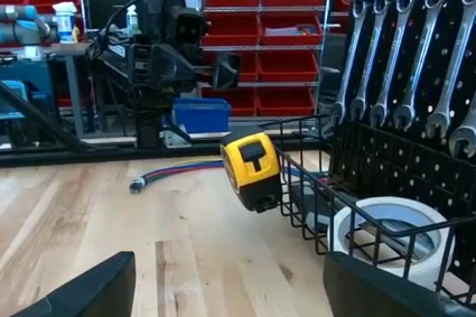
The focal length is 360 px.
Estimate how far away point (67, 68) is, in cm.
237.8
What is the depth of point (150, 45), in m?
0.57
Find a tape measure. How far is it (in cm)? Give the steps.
Position in the image: (251, 161)
Opposite edges: (240, 128), (267, 210)
Apparent size = √((267 - 240)² + (210 - 128)²) = 86 px
Actual size ≈ 9.6 cm
Depth = focal length × actual size / apparent size = 360 × 9.6 / 86 = 40.2 cm
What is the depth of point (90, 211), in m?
0.53
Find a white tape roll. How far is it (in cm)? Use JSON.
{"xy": [400, 208], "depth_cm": 34.3}
